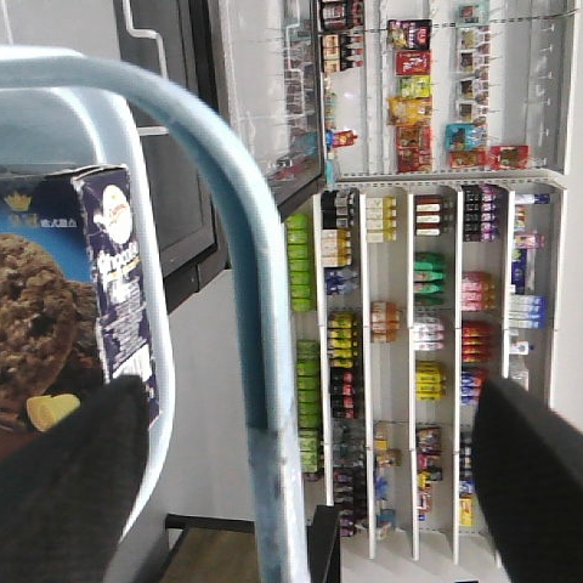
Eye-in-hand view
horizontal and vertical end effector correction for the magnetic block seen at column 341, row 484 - Not in view
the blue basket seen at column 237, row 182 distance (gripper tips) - 4.9 cm
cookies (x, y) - column 20, row 305
